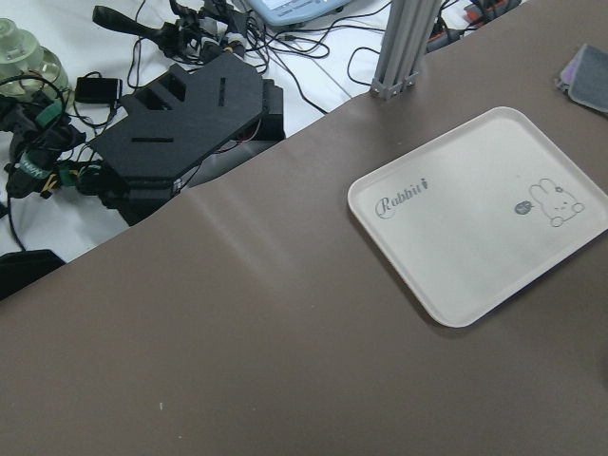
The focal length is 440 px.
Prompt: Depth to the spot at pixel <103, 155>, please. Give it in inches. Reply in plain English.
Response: The camera sees the spot at pixel <103, 155> at a depth of 21.3 inches.

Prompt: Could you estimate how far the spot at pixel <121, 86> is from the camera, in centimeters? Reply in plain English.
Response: From where the picture was taken, the spot at pixel <121, 86> is about 70.8 centimeters away.

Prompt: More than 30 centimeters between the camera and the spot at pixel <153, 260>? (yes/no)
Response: yes

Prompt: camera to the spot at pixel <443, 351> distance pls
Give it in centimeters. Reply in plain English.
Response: The spot at pixel <443, 351> is at a depth of 47.9 centimeters.

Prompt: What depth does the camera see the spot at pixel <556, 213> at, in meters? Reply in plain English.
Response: The spot at pixel <556, 213> is at a depth of 0.547 meters.

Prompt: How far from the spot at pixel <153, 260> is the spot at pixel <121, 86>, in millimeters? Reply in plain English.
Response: The straight-line distance between the spot at pixel <121, 86> and the spot at pixel <153, 260> is 355 millimeters.

